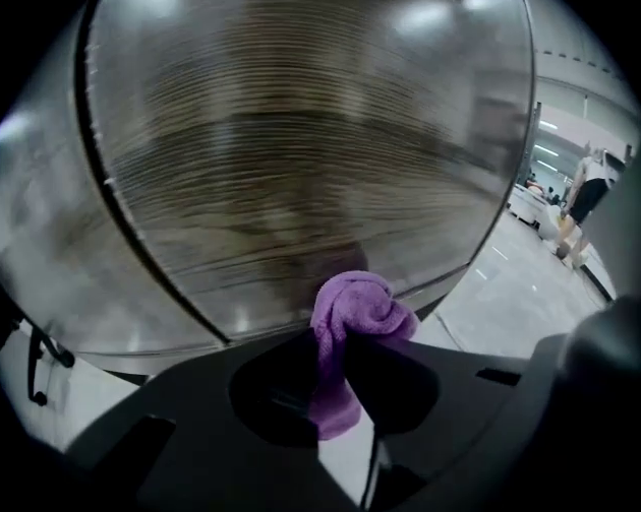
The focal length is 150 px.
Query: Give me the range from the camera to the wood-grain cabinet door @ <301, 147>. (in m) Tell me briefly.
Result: The depth is 0.055 meters.
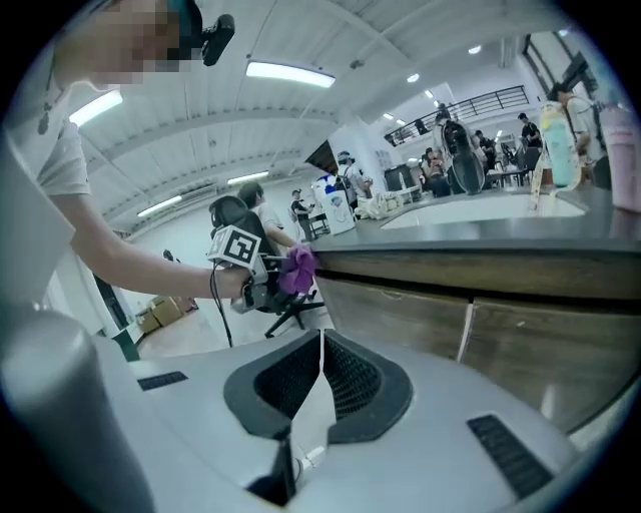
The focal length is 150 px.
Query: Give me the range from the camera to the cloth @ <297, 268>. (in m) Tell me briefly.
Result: The depth is 0.381 meters.
